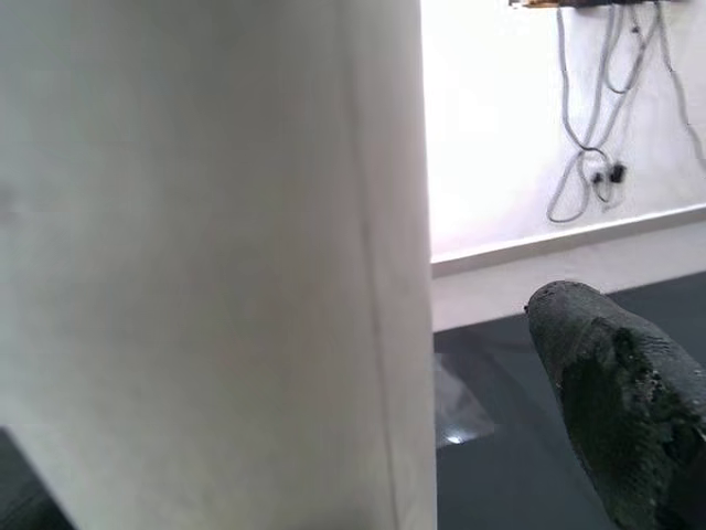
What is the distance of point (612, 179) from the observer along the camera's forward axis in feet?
3.856

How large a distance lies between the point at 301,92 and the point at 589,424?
6.6 cm

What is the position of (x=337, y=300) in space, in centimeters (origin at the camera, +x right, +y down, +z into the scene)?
(-0.2, 0.4, 5.0)

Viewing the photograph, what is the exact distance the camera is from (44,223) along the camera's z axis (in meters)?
0.044

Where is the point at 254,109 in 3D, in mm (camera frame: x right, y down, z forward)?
(-9, -14, 41)

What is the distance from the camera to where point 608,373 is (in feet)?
0.212

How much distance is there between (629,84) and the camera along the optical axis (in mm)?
1069

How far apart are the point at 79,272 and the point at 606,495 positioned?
0.279 feet

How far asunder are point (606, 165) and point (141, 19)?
1.335 metres

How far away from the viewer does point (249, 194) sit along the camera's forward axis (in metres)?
0.046

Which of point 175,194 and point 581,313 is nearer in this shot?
point 175,194

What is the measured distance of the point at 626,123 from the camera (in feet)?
3.667

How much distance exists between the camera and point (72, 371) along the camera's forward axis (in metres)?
0.050

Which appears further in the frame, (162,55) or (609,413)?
(609,413)

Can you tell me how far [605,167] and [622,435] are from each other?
1292 millimetres

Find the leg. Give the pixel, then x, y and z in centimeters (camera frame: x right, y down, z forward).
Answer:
[222, 266], at (-1.4, 0.1, 5.0)

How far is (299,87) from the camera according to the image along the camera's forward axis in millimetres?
40

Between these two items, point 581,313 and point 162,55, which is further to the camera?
point 581,313
